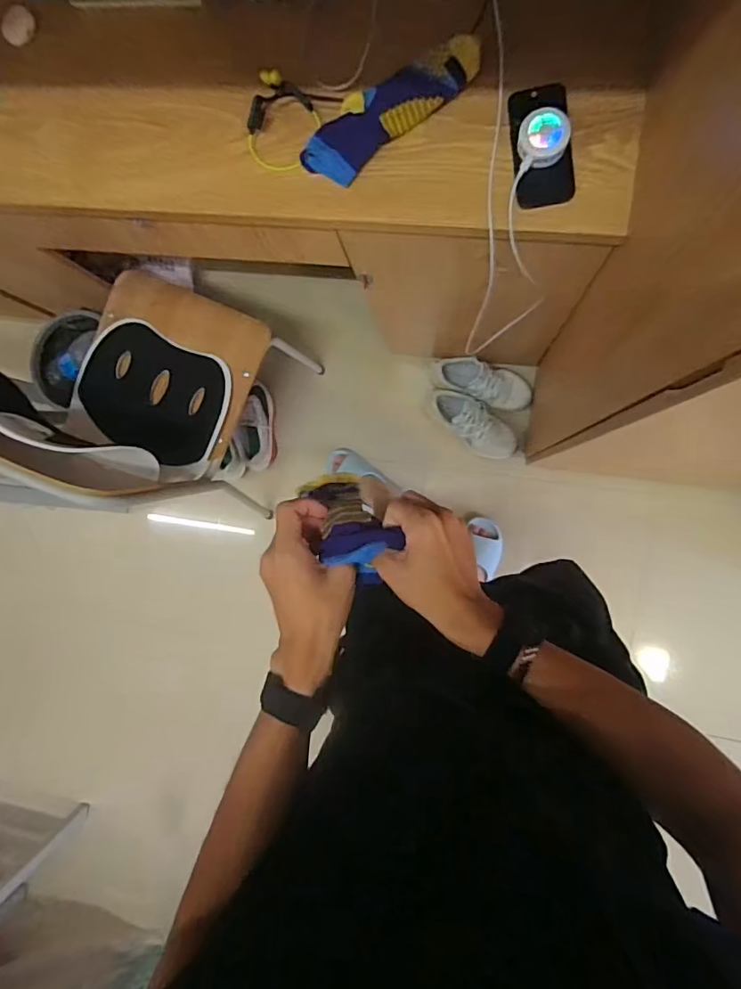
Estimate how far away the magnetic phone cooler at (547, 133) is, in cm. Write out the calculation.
Opposite edges: (545, 106), (545, 167)
Actual size: about 7.4 cm
Size in the image = 167 - 106 = 61 px
Focal length: about 510 px
Distance from the camera = focal length * actual size / size in the image = 510 * 7.4 / 61 = 61.9 cm
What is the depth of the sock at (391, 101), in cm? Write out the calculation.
Opposite edges: (312, 174), (477, 39)
Actual size: about 27.2 cm
Size in the image = sqrt((477 - 312)^2 + (174 - 39)^2) = 213 px
Distance from the camera = focal length * actual size / size in the image = 510 * 27.2 / 213 = 65.1 cm
